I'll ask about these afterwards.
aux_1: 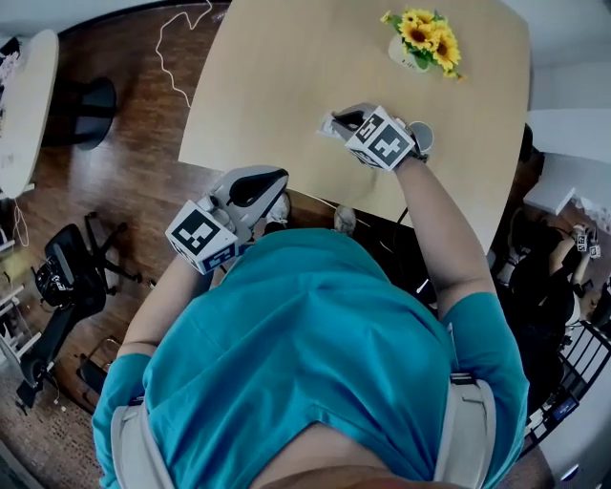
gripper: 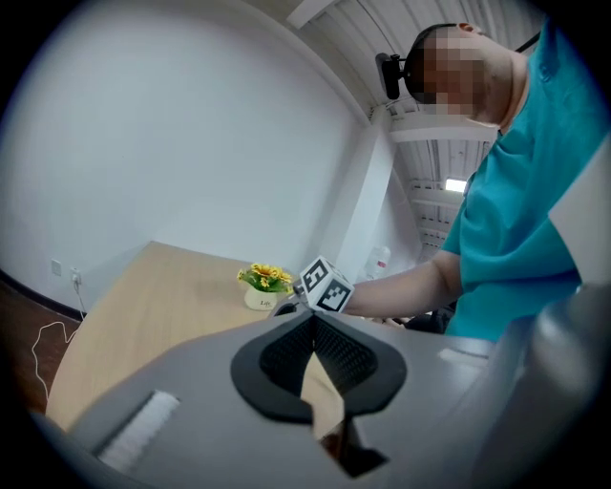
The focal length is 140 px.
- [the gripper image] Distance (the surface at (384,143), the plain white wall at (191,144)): 71.0in
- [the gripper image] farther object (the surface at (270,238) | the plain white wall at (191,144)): The surface at (270,238)
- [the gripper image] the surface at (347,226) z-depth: 50.7in
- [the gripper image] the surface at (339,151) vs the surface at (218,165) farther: The surface at (339,151)
